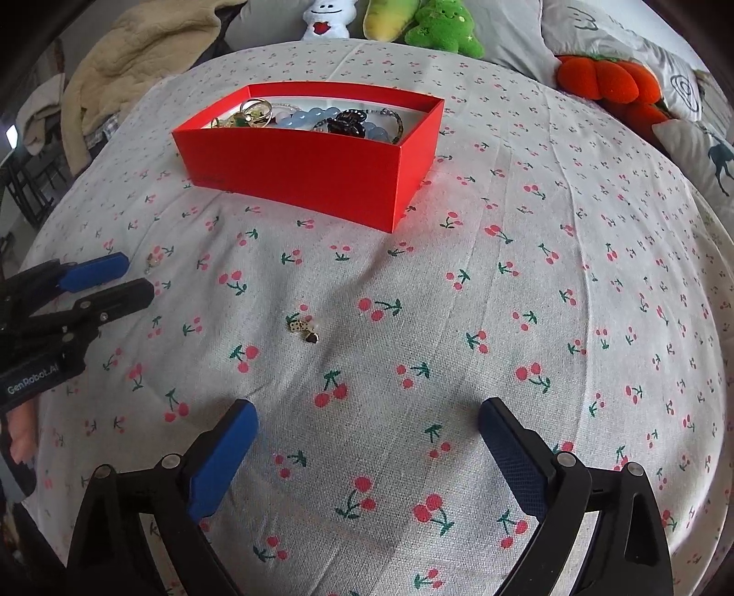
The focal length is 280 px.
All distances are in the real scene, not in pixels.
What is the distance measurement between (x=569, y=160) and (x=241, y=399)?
0.356 m

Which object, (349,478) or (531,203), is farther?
(531,203)

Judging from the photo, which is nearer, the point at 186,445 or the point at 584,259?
the point at 186,445

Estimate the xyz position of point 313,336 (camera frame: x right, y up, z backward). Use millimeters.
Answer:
(-24, -6, -122)

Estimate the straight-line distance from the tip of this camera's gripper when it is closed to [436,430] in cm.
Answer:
3.7

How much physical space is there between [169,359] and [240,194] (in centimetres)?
12.4

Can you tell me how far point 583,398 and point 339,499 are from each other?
12.0 centimetres

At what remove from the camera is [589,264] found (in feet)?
0.468

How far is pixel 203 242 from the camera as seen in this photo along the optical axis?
0.150 metres

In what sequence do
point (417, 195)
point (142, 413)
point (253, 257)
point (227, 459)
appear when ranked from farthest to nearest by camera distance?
point (417, 195)
point (253, 257)
point (142, 413)
point (227, 459)

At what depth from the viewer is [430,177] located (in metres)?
0.177

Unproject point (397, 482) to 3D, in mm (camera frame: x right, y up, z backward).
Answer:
(11, -58, -91)

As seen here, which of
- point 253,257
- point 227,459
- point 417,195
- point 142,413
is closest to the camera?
point 227,459

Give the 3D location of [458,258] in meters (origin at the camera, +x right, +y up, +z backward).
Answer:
(0.047, 0.033, -0.139)

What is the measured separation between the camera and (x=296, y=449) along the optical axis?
97mm

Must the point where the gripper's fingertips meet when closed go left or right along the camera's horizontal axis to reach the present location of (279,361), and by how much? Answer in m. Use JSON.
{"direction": "left", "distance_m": 0.040}

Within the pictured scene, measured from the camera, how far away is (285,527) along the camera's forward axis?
0.258 feet

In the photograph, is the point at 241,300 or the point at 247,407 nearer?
the point at 247,407

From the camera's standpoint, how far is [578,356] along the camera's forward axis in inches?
4.52

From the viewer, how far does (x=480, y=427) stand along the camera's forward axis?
10.1 centimetres

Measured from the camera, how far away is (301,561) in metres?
0.072

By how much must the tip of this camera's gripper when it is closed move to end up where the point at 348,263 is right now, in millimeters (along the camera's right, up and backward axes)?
(-11, 66, -10)

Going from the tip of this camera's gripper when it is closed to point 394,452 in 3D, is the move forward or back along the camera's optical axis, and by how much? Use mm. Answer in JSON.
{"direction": "back", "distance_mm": 32}

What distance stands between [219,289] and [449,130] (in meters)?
0.220

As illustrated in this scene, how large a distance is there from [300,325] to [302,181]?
0.274 feet

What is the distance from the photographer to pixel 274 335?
0.122 metres
